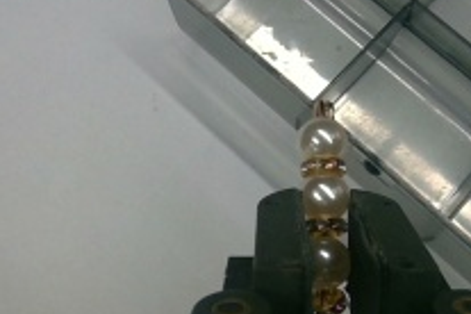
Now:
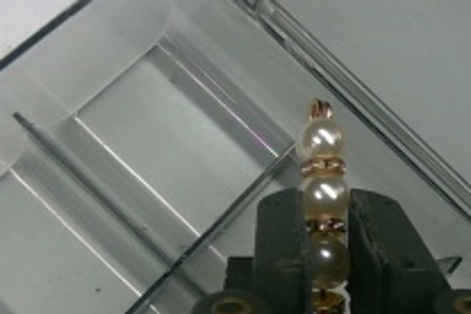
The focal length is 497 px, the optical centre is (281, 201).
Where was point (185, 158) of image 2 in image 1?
out of view
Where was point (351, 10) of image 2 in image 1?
out of view
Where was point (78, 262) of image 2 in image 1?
[323, 28]
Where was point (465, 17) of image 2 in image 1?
out of view
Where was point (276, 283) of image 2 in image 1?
on the gripper
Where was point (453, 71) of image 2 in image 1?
out of view
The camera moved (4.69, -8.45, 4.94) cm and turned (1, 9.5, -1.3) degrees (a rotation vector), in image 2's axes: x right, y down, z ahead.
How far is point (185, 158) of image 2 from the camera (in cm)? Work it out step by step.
Same point in image 1: out of view, so can't triangulate
Depth by eye ≈ 16.2 cm
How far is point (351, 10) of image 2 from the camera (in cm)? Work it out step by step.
Same point in image 1: out of view, so can't triangulate
Depth by eye ≈ 17.2 cm
